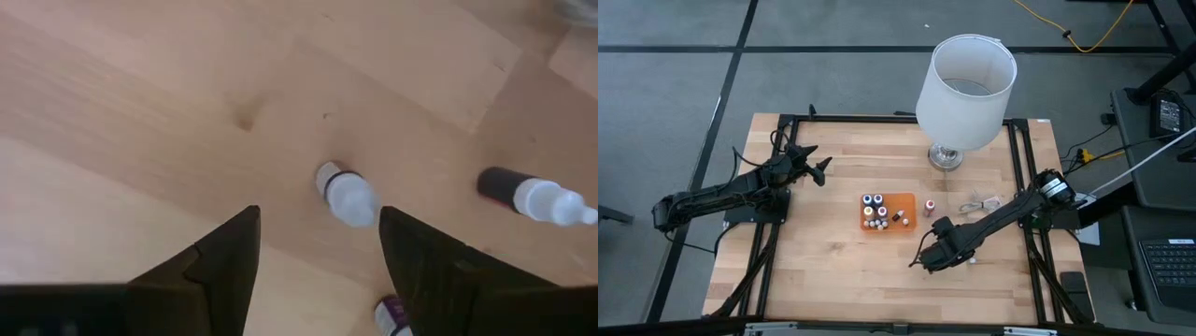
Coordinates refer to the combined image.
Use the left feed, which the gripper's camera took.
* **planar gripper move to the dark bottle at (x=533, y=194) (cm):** right by 9.1 / up by 0.0
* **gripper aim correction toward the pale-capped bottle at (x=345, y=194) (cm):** right by 0.7 / up by 0.7
